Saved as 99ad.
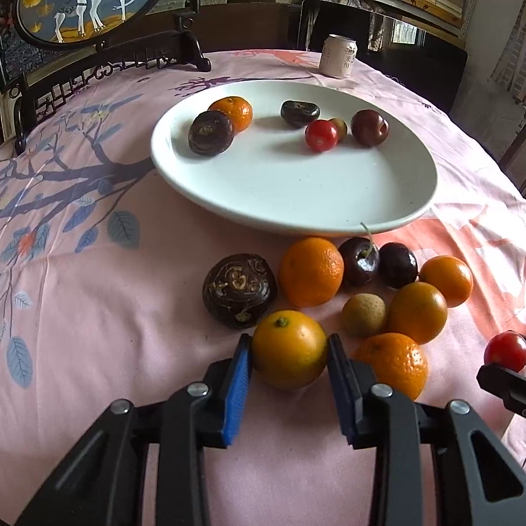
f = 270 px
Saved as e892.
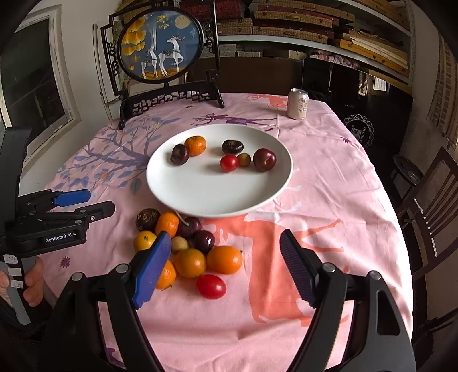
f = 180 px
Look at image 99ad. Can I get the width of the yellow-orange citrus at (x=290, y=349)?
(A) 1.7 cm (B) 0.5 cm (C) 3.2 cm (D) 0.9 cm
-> (C) 3.2 cm
